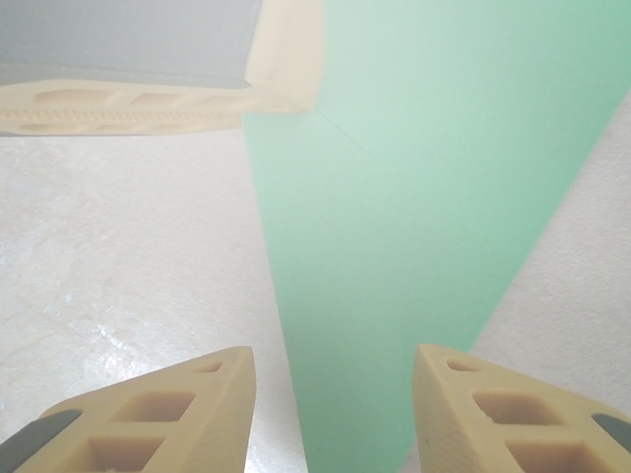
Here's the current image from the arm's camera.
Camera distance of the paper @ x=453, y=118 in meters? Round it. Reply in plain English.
From where the picture was taken, the paper @ x=453, y=118 is about 0.13 meters away.
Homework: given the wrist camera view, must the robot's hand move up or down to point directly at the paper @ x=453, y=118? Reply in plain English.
To point right at the paper @ x=453, y=118, the image-frame shift for the gripper is up.
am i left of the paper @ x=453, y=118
yes
